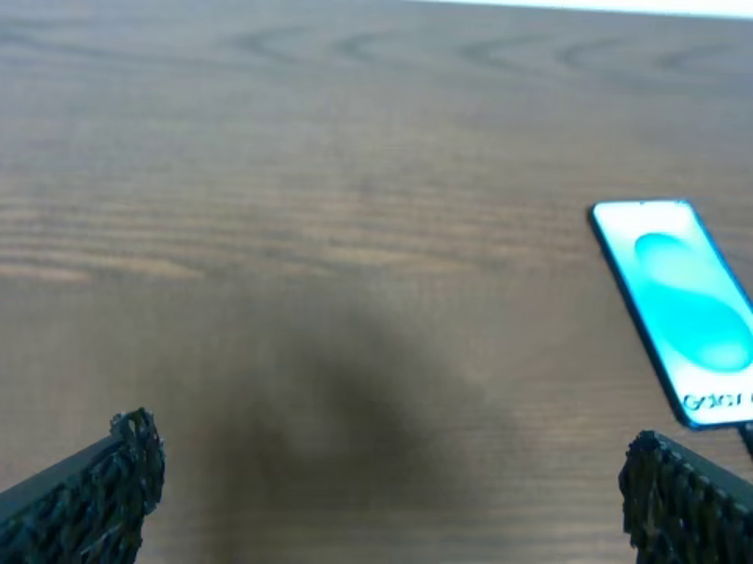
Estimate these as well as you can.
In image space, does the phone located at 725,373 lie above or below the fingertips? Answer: above
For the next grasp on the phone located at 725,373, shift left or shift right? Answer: right
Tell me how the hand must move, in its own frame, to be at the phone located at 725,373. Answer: 0.180m to the right / 0.092m down / 0.153m forward
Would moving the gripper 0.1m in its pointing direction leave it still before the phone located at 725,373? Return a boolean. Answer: true
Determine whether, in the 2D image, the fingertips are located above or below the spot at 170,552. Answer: above
